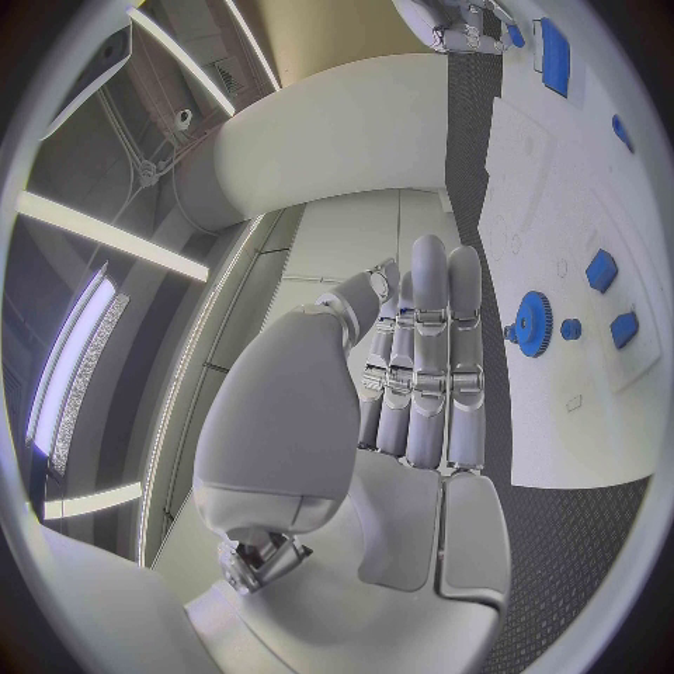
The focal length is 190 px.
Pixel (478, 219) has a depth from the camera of 33.1 cm.
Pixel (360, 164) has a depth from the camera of 102.2 cm.
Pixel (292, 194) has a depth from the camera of 127.1 cm.
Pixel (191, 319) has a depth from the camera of 137.2 cm.
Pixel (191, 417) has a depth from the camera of 145.3 cm.
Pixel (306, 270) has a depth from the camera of 128.6 cm.
